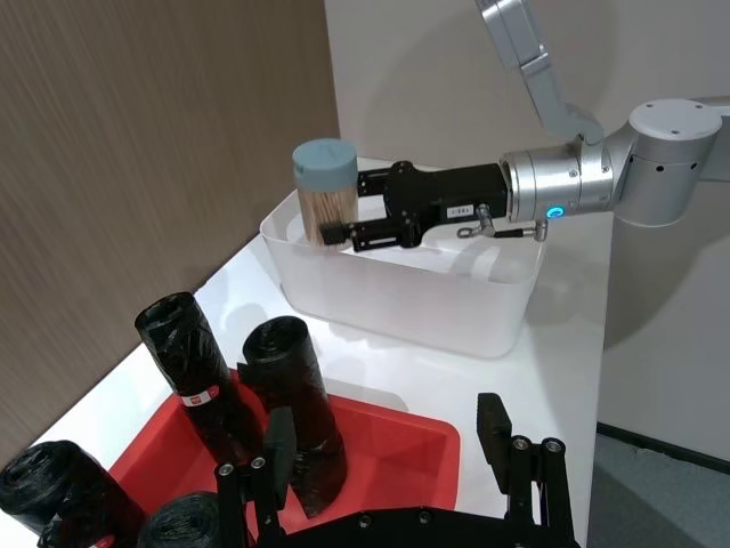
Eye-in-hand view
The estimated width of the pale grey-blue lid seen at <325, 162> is 0.048 m.
